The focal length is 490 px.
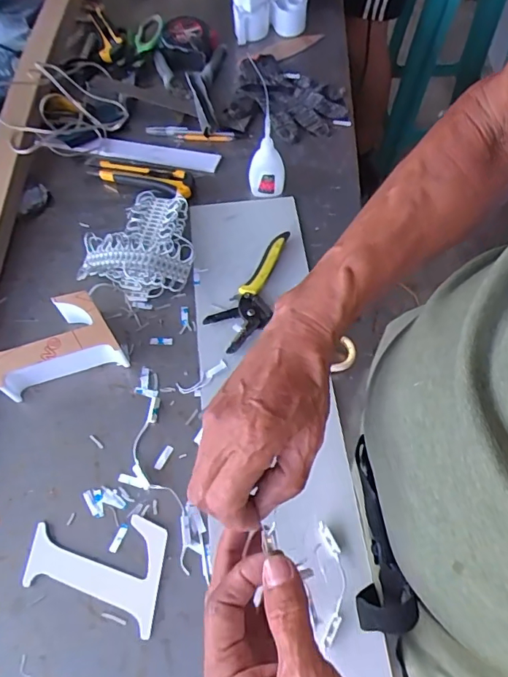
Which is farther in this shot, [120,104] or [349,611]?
[120,104]

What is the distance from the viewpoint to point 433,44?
1415 millimetres

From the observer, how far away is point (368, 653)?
398 mm

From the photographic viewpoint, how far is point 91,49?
80.1 centimetres

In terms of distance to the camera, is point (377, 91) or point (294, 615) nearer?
point (294, 615)

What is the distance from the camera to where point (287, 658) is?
250 mm

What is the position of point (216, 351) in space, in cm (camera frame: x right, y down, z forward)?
(-4.1, 1.5, 53.8)

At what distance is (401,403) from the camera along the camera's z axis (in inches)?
11.67

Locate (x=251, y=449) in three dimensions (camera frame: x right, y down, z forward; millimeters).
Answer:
(-1, 63, 278)

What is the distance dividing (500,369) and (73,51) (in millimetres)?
818

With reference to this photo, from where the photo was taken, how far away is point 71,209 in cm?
64.8

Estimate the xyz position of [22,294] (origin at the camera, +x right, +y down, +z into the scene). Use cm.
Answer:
(-27.7, -5.3, 58.4)

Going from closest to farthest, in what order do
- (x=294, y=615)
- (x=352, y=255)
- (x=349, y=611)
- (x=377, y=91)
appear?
1. (x=294, y=615)
2. (x=352, y=255)
3. (x=349, y=611)
4. (x=377, y=91)

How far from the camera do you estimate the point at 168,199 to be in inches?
24.71

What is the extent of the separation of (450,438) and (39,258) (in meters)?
0.528

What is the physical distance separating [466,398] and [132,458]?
34.1 cm

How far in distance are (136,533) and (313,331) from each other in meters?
0.272

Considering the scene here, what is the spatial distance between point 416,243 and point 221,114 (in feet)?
1.600

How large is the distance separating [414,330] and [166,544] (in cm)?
29.7

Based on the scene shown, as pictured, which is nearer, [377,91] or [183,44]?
[183,44]

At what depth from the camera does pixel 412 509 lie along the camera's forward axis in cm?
27.9

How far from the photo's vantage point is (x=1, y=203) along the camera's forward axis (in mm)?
618

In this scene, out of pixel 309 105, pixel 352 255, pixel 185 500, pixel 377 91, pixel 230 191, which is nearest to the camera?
pixel 352 255
